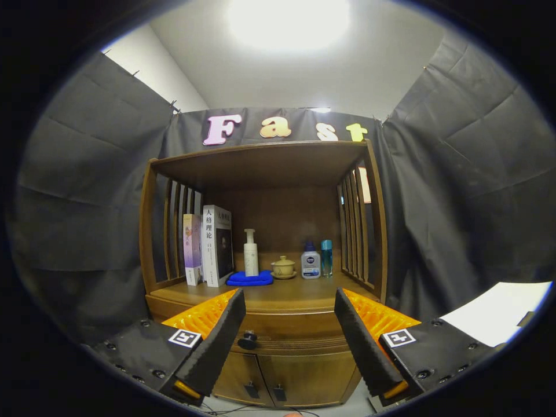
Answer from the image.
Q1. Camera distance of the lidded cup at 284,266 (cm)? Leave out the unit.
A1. 58

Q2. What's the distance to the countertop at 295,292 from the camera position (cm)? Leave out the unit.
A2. 44

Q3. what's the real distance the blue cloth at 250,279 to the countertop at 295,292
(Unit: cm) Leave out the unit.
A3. 15

